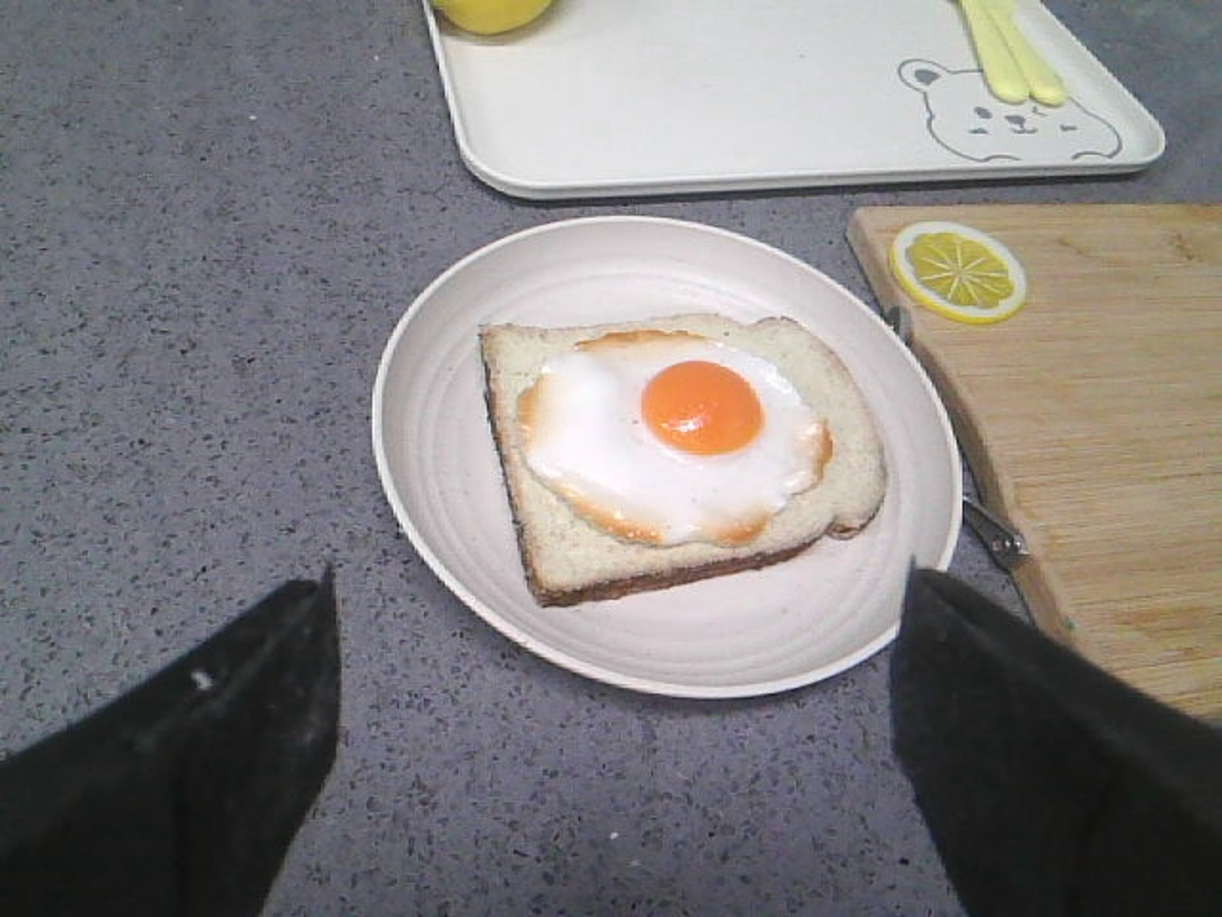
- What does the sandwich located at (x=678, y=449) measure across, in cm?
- 13.5cm.
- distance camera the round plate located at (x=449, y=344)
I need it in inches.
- 13.3in.
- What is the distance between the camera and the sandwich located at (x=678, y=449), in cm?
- 30.6cm.
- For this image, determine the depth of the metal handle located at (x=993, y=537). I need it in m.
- 0.327m.
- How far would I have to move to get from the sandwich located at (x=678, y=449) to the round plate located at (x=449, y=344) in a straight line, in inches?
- 3.7in.
